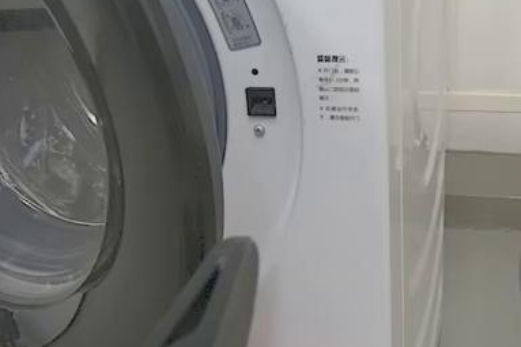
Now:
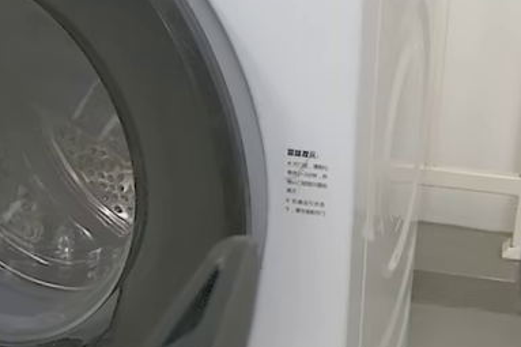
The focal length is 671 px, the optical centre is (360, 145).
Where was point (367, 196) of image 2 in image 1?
[400, 102]
